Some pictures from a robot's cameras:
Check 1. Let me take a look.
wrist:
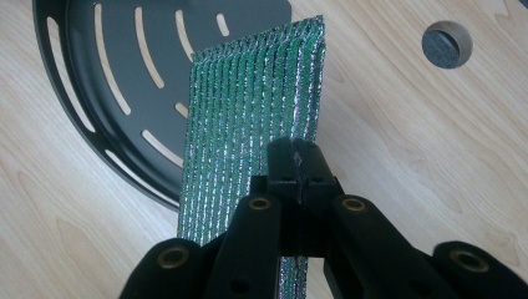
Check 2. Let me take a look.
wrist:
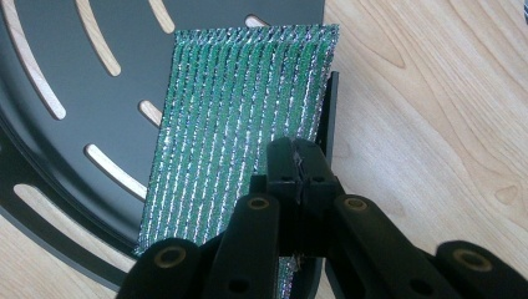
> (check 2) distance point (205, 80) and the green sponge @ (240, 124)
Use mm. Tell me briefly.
About 27 mm.
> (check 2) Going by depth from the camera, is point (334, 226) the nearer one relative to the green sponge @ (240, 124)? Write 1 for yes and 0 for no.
1
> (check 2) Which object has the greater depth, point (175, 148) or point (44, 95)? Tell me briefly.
The more distant is point (44, 95).
